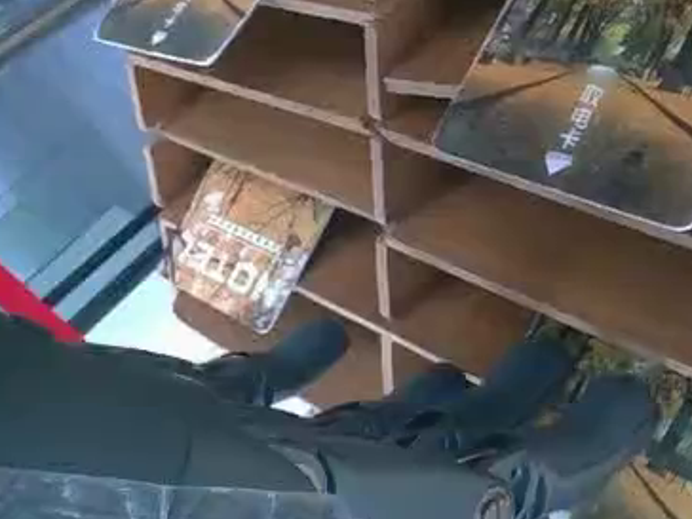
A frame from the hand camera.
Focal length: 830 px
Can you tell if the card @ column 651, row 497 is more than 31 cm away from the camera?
no
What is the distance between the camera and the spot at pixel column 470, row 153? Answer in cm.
15.1
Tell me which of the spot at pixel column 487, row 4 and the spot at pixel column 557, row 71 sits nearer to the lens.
spot at pixel column 557, row 71
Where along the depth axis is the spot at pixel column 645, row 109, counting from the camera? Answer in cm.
13.3
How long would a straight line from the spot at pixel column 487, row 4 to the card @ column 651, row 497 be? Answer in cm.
11.4
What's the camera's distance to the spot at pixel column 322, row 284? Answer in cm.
22.6
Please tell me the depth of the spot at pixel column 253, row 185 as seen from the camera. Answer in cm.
25.2
